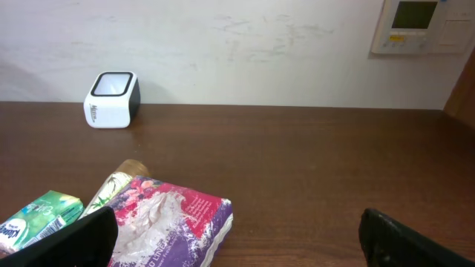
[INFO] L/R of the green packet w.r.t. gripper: left
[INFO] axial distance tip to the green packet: 0.14m
